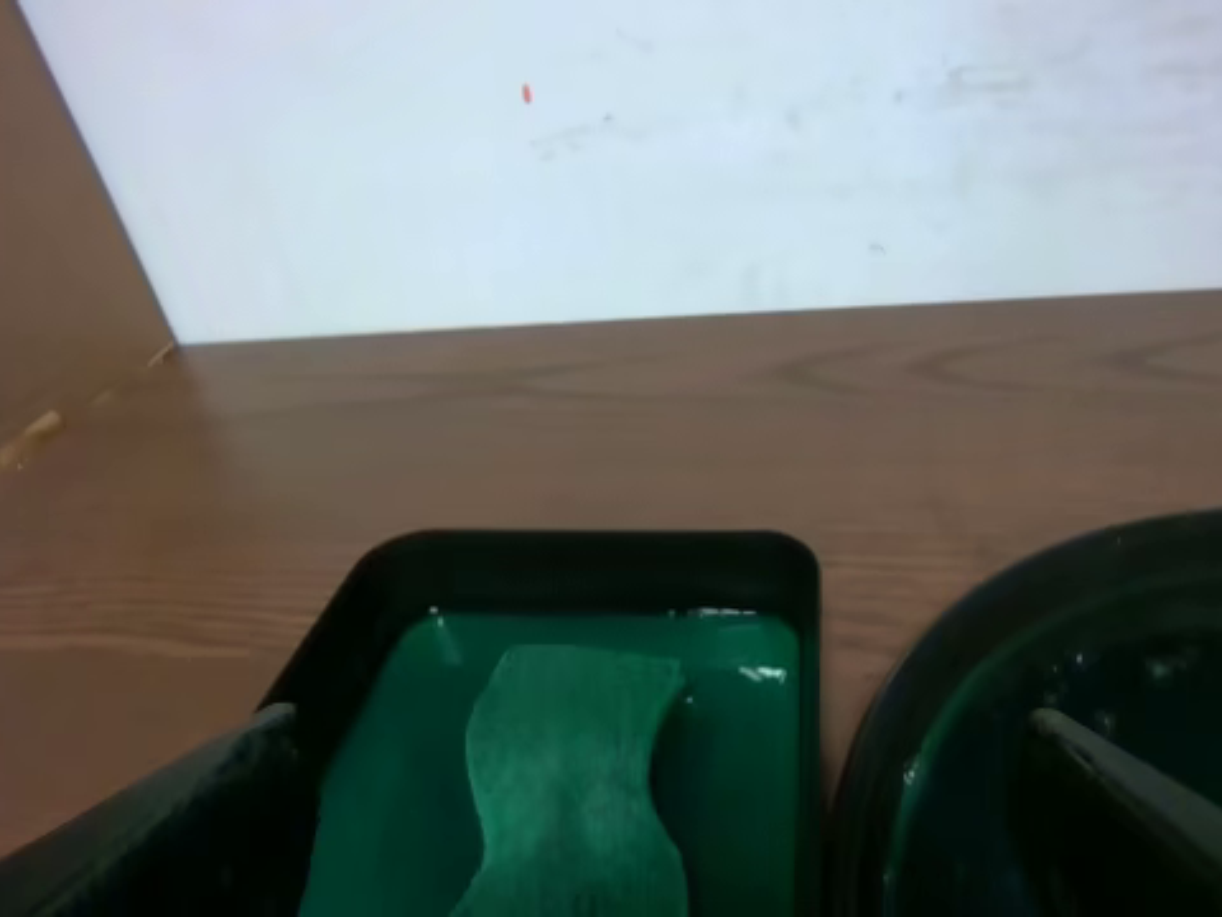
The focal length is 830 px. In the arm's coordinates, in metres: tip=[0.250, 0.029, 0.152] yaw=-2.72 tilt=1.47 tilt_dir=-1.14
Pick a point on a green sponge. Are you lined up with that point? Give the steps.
Green sponge: pixel (581, 857)
Where the gripper would land, going straight down: below the picture
Gap right in the picture ≈ -0.038 m
Gap up in the picture ≈ 0.076 m
Picture right, in the arm's axes = (cos(yaw), sin(yaw)) = (cos(-2.72), sin(-2.72)) = (-0.912, -0.409)
Picture up, in the arm's axes = (-sin(yaw), cos(yaw)) = (0.409, -0.912)
Move = gap right × picture right + gap up × picture up = -0.038 × (-0.912, -0.409) + 0.076 × (0.409, -0.912) = (0.066, -0.054) m
Goal = tip + move = (0.250, 0.029) + (0.066, -0.054) = (0.316, -0.025) m
Length of the move = √(0.066² + (-0.054)²) = 0.085 m
Lined up (within 0.02 m)? 0.085 ≥ 0.02, so no
